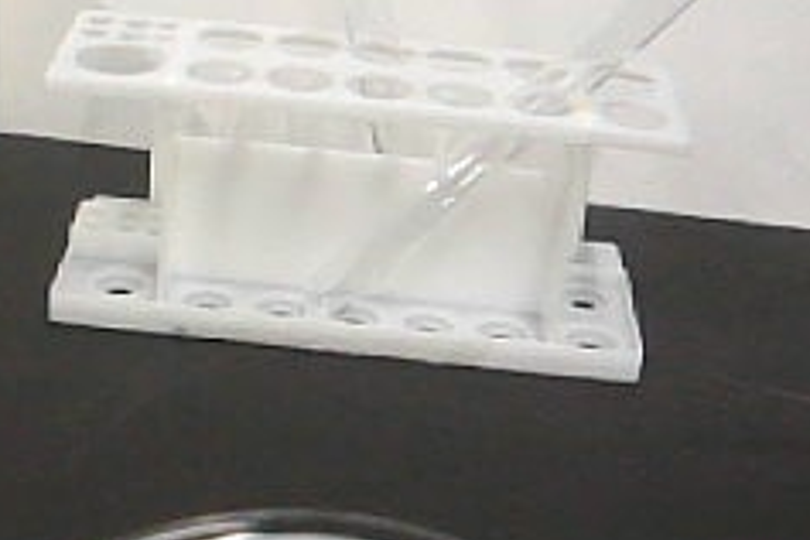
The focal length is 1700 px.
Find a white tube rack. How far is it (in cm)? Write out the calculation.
Pixel: (309, 152)
Edge pixels: (343, 349), (375, 43)
Size in pixels = sqrt((375 - 343)^2 + (349 - 43)^2) = 308 px
True size: about 11.2 cm
Depth = focal length * true size / size in pixels = 1700 * 11.2 / 308 = 61.8 cm
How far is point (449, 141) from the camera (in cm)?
60.6
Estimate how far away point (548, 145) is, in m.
0.599
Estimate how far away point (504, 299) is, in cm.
63.6
